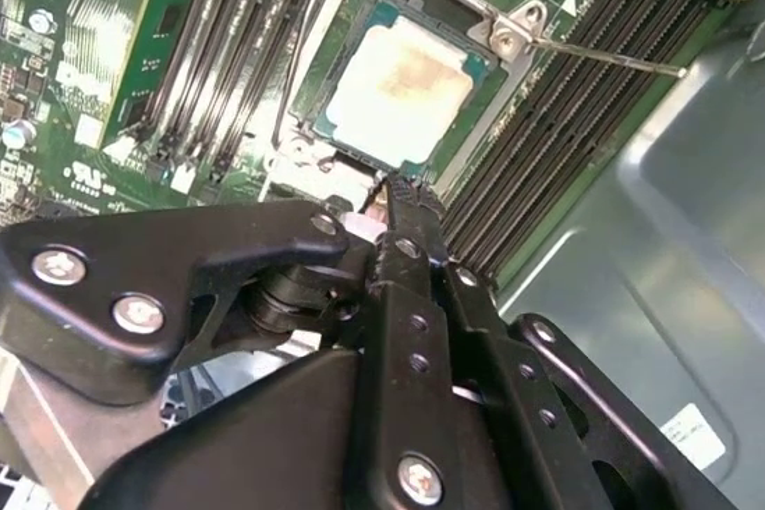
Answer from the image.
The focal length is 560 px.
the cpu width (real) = 4.3 centimetres
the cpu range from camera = 19.8 centimetres
